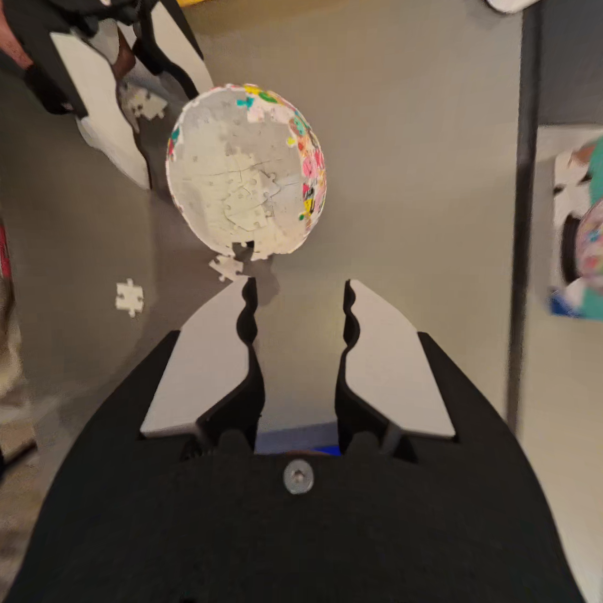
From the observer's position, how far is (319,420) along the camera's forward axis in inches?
12.48

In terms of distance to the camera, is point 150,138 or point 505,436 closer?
point 505,436

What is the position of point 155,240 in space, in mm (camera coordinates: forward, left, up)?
(280, 161, 68)

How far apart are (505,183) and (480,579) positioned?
1.273 ft

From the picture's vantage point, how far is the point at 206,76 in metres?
0.220

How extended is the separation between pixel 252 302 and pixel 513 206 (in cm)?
35.3

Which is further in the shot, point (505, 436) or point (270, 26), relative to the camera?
point (270, 26)

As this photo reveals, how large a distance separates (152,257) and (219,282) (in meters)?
0.077

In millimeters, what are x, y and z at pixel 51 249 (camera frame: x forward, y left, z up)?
(273, 269, 56)

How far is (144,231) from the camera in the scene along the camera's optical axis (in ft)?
0.914

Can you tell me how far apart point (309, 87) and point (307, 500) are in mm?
355

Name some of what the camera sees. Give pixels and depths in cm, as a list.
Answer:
- printed puzzle box [580, 228]: 28.5 cm
- dark strip [522, 195]: 30.5 cm

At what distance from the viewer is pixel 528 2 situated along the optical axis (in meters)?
0.280

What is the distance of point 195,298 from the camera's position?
29.0 centimetres

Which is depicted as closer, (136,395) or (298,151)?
(136,395)

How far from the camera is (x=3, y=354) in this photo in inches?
11.71

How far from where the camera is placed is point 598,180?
0.867ft

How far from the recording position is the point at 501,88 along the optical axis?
0.954 feet
